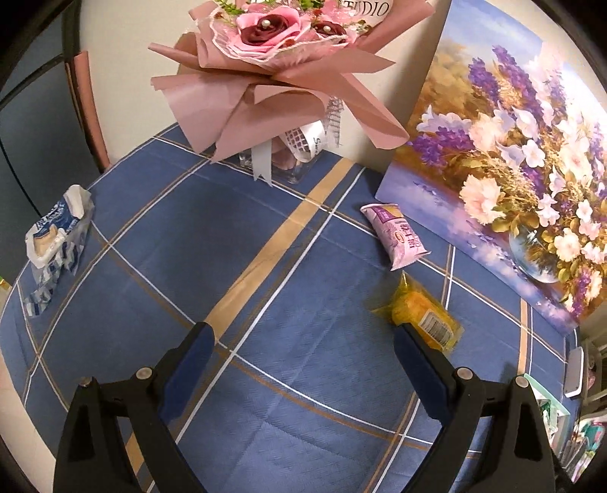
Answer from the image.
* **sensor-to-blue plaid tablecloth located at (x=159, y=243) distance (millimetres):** 263
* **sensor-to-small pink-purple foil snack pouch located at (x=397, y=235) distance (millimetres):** 274
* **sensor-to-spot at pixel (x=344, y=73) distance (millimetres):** 148
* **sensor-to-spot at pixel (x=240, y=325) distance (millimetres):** 226
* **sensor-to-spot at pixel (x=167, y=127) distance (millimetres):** 429
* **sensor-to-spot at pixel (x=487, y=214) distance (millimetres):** 268
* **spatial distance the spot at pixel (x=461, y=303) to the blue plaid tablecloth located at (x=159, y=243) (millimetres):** 422
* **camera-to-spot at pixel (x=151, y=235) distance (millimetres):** 267
